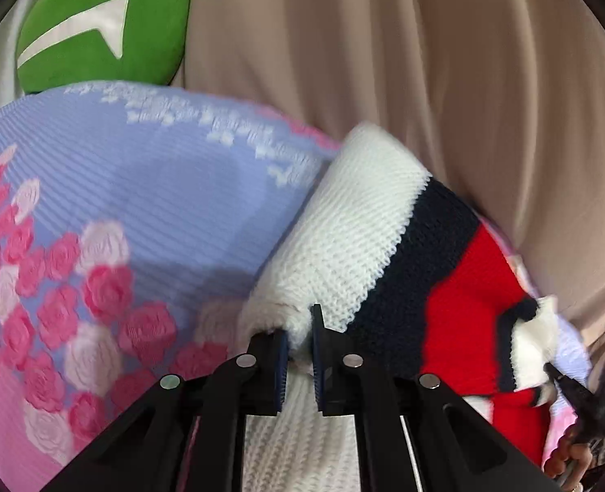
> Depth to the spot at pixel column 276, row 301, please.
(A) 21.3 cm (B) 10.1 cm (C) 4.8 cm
B
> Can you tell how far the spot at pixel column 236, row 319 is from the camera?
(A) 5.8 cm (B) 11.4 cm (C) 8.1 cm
B
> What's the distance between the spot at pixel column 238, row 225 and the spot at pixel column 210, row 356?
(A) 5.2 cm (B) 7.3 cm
B
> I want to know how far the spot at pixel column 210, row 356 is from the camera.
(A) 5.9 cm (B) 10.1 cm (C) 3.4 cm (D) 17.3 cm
B
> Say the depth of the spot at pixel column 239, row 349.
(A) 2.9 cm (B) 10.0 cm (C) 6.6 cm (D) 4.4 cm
B
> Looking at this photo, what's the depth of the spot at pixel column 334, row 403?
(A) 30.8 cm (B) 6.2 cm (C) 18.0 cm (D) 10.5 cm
B
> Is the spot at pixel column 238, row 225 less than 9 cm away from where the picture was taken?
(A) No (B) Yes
A
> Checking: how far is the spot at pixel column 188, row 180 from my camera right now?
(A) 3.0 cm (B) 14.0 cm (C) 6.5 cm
B
